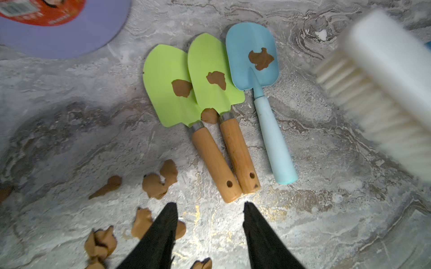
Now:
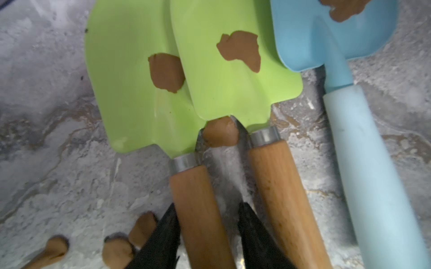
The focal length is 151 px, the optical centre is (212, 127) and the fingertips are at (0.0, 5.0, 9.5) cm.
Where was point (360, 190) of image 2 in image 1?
[268, 139]
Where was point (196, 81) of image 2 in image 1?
[197, 92]
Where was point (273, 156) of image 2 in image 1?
[230, 124]
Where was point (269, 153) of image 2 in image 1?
[229, 122]
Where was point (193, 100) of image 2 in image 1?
[196, 99]
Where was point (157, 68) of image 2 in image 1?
[176, 86]
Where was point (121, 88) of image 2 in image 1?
[161, 94]
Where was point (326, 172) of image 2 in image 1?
[258, 137]
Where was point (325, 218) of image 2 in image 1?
[259, 160]
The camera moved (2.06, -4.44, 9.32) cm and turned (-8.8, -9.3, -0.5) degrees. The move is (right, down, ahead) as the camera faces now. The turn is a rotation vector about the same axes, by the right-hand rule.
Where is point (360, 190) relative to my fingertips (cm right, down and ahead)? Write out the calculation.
Same point in image 1: (268, 139)
Lens distortion: small
With the camera's turn undone = (268, 139) rotated by (8.8, 9.3, 0.5) degrees = (298, 116)
Parallax in y = 116 - 190 = -74 px
Pixels from centre = 116 - 127 = -11 px
Depth = (focal length * move down - pixels from centre * move ahead) / parallax = (151 * (-4.44) - (-11) * 9.32) / (-74) = (-670.44 - (-102.52)) / (-74) = -567.92 / (-74) = 7.7 cm
Right of the camera: about 7.6 cm
Down from the camera: about 3.0 cm
Offset = (right, down, depth) - fingertips = (7.6, 3.0, 7.7) - (0.0, 5.0, 9.5) = (7.6, -2.0, -1.8) cm
Would closing now pinch that exact spot? no
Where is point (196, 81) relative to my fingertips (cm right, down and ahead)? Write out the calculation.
Same point in image 1: (197, 92)
Lens distortion: small
With the camera's turn undone = (197, 92) rotated by (8.8, 9.3, 0.5) degrees = (222, 67)
Parallax in x = 222 - 196 = 26 px
Pixels from centre = 222 - 212 = 10 px
Depth = (focal length * move right - pixels from centre * move ahead) / parallax = (151 * 2.06 - 10 * 9.32) / 26 = (311.06 - 93.2) / 26 = 217.86 / 26 = 8.4 cm
Right of the camera: about -0.9 cm
Down from the camera: about -2.4 cm
Offset = (right, down, depth) - fingertips = (-0.9, -2.4, 8.4) - (0.0, 5.0, 9.5) = (-0.9, -7.4, -1.1) cm
Would closing now pinch that exact spot? no
